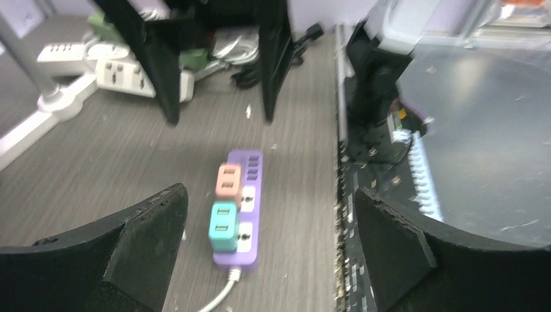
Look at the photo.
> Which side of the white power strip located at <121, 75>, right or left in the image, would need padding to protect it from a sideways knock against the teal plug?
right
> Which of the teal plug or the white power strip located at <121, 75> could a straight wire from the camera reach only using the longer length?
the white power strip
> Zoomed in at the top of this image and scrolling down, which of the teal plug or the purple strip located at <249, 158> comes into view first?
the purple strip
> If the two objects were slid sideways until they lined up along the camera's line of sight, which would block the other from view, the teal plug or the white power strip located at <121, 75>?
the teal plug
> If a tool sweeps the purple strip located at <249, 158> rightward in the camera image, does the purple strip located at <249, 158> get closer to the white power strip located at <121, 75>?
no
